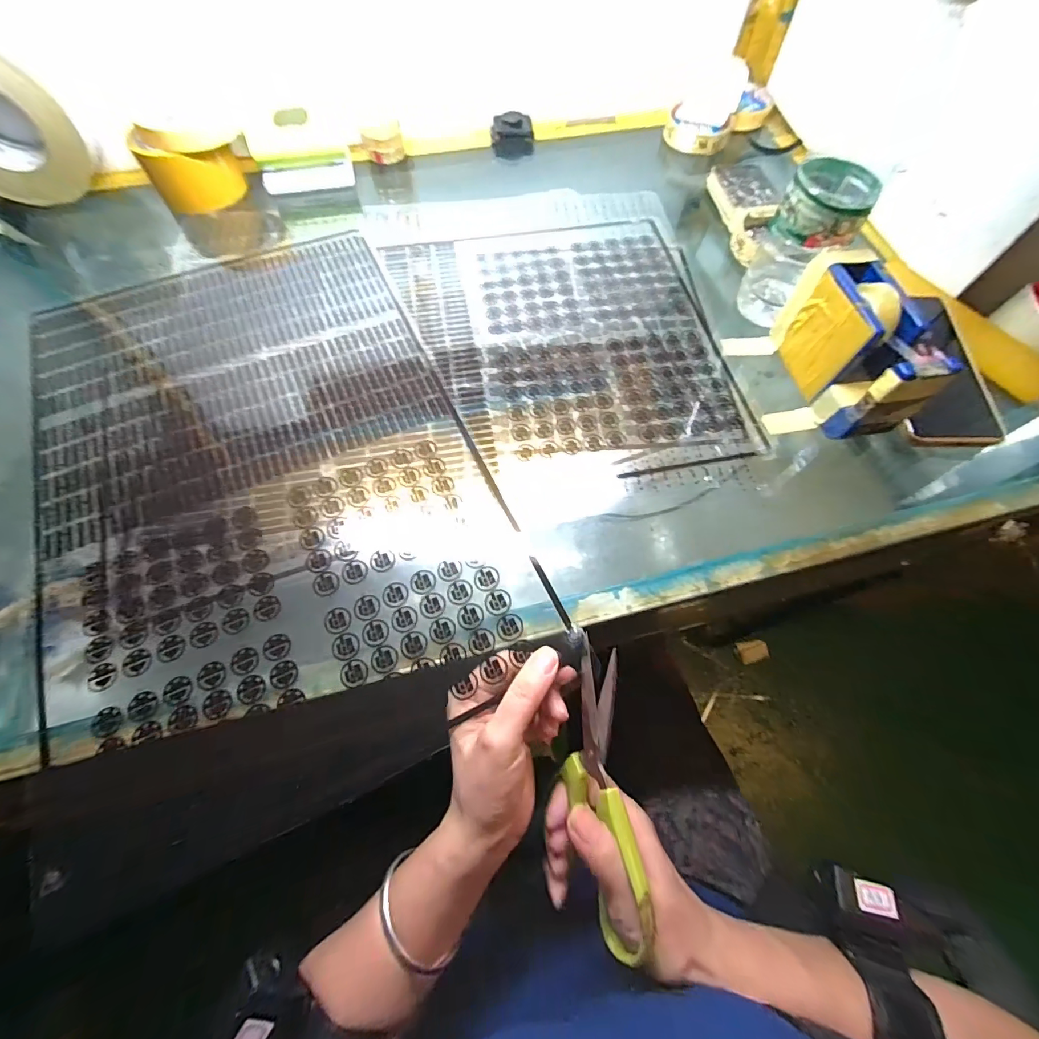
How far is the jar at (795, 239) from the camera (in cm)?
38.7
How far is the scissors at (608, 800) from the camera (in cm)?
25.9
